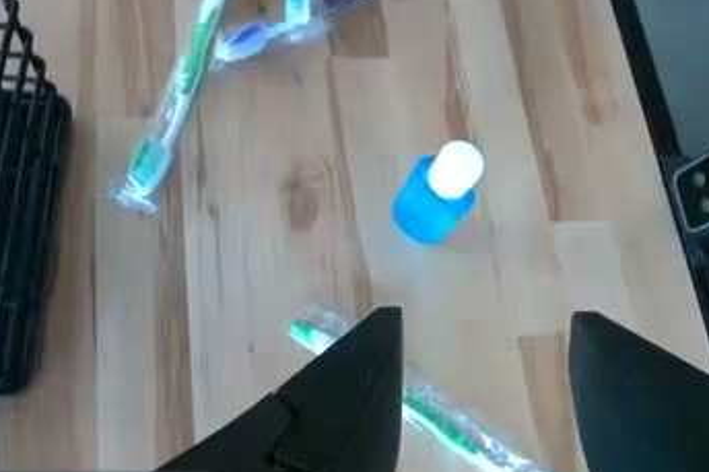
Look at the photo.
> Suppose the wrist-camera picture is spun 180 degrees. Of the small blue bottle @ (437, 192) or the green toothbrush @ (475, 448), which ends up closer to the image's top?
the green toothbrush
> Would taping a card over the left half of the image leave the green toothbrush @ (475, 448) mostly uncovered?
yes
